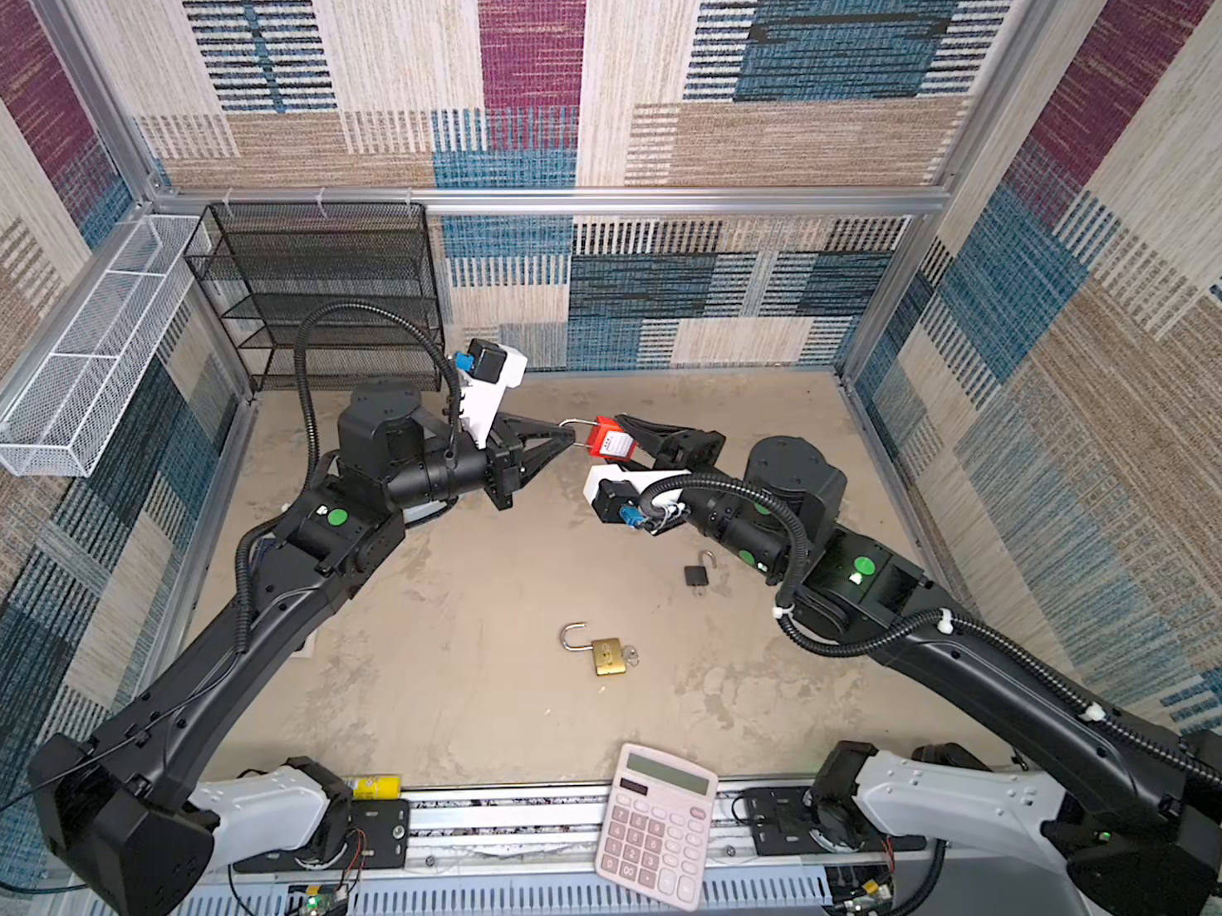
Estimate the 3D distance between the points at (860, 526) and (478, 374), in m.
0.773
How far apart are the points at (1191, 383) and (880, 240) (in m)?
0.533
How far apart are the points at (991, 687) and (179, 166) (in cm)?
112.7
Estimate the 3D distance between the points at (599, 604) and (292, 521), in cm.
54.9
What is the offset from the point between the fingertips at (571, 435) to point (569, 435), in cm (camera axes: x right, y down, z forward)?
-0.3, 0.0, -0.6
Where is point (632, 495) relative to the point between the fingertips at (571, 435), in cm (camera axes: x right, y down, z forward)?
5.6, 5.7, -3.4
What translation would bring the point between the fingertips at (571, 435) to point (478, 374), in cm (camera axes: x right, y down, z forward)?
-8.8, -5.4, -8.7
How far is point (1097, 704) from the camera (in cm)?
42.6
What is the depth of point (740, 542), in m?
0.539
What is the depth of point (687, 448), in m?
0.557
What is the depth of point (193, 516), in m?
1.073
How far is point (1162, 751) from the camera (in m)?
0.407
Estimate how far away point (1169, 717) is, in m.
0.659
